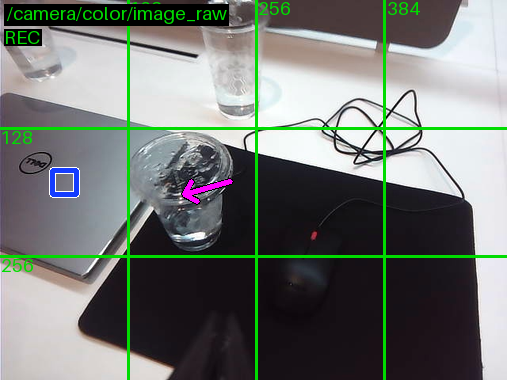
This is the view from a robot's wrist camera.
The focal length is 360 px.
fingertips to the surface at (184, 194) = 23 centimeters.
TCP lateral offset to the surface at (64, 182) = 24 centimeters to the left.
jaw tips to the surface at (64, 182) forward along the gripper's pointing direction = 32 centimeters.
